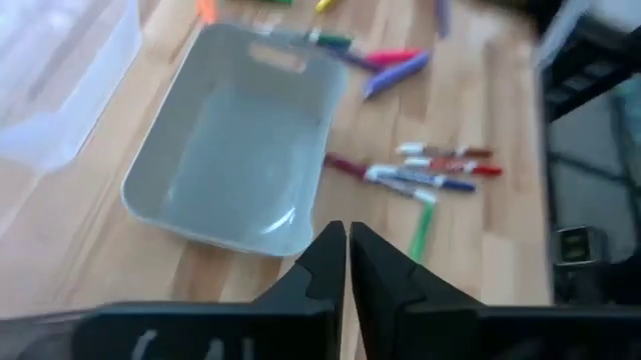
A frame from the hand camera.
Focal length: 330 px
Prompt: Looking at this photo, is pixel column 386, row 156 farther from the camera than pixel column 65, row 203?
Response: Yes

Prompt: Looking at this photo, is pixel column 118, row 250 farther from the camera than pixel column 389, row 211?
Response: No

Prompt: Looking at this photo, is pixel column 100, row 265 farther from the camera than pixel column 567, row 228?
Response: No

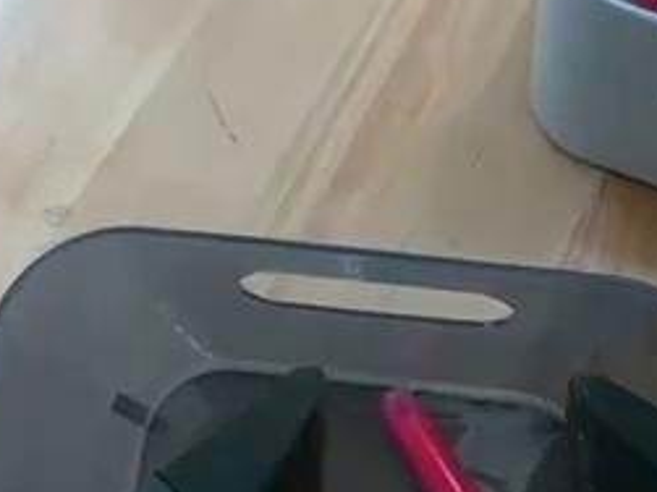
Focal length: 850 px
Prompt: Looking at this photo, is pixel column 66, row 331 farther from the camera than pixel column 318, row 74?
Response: No

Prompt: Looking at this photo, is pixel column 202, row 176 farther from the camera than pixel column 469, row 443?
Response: Yes

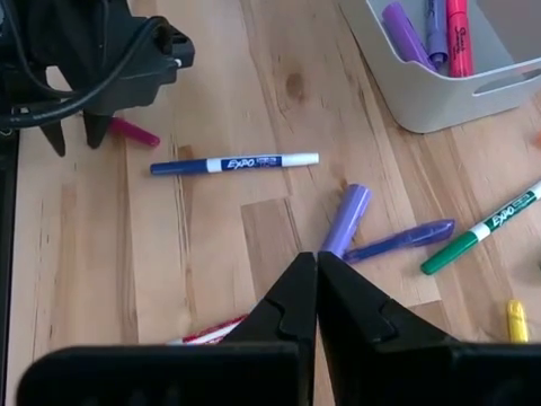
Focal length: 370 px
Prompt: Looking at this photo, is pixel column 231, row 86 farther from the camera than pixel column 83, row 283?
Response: Yes

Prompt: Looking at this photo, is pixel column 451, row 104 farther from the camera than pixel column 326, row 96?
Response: No

